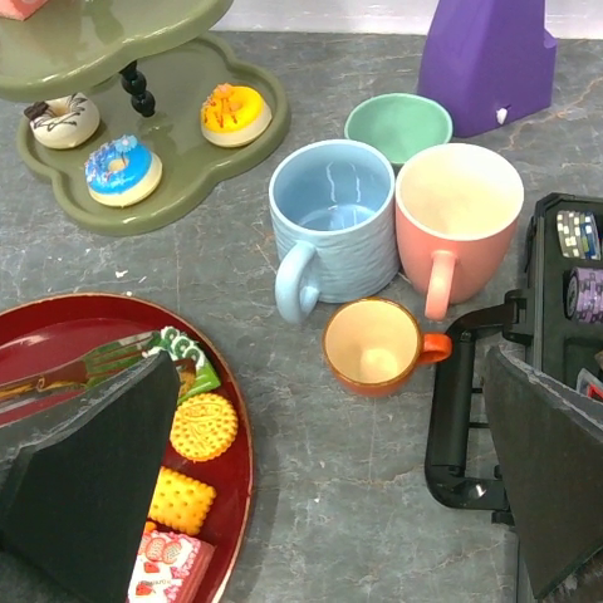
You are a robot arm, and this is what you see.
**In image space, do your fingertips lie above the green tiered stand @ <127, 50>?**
no

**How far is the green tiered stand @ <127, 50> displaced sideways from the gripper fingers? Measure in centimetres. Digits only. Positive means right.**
-15.0

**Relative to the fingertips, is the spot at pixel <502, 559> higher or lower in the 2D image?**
lower

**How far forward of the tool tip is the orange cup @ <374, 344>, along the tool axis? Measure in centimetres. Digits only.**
12.4

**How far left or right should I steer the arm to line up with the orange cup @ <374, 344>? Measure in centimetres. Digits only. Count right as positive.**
2.8

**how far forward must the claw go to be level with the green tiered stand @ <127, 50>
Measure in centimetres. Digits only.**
31.2

